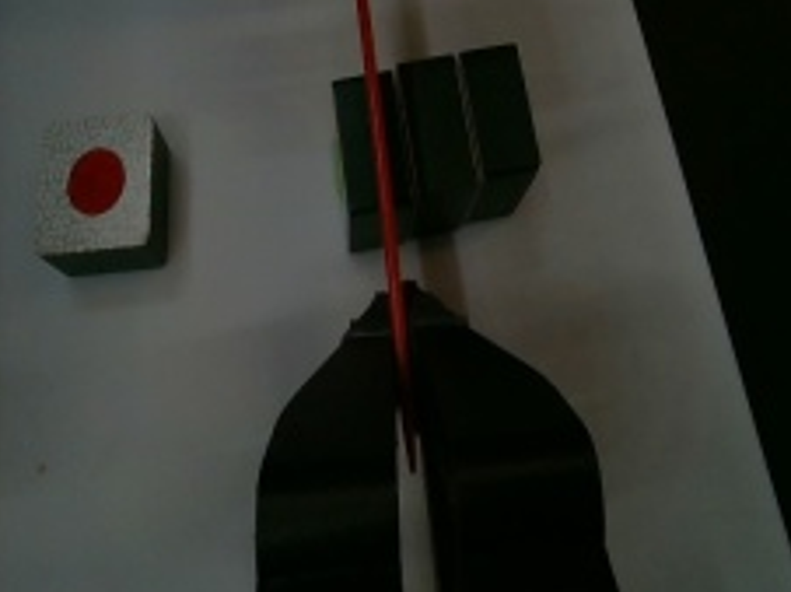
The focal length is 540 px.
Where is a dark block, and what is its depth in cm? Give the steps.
Location: (505, 134)
Edges: (475, 133), (534, 129)
Size in pixels = √((534 - 475)² + (133 - 129)²) = 59 px
True size ≈ 1.7 cm
Depth = focal length · true size / size in pixels = 540 · 1.7 / 59 = 15.6 cm
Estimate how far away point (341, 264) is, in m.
0.183
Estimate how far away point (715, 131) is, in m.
0.197
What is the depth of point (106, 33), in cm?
20.7
